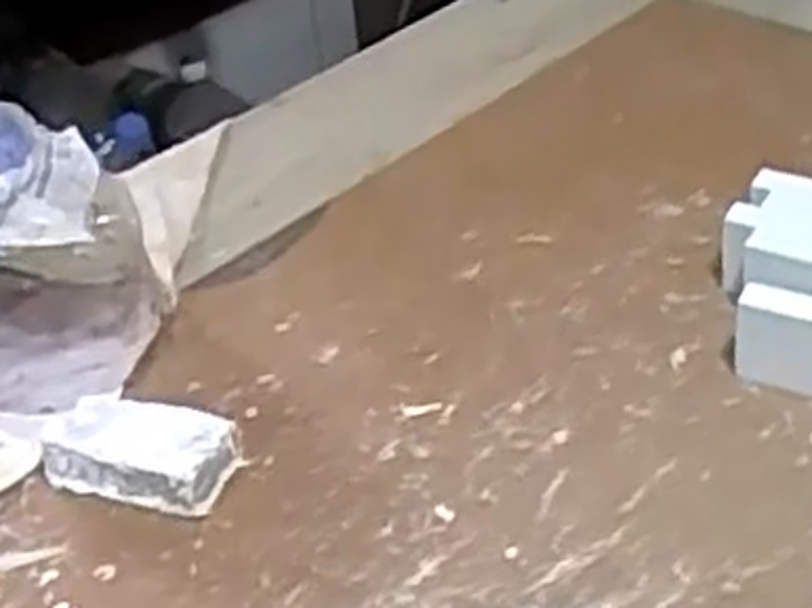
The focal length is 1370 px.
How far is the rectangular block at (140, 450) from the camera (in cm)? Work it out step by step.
Edge pixels: (42, 426), (238, 468)
Actual size ≈ 8.1 cm
Apparent size = √((238 - 42)² + (468 - 426)²) = 200 px
Distance from the camera = focal length × actual size / apparent size = 1370 × 8.1 / 200 = 55.5 cm
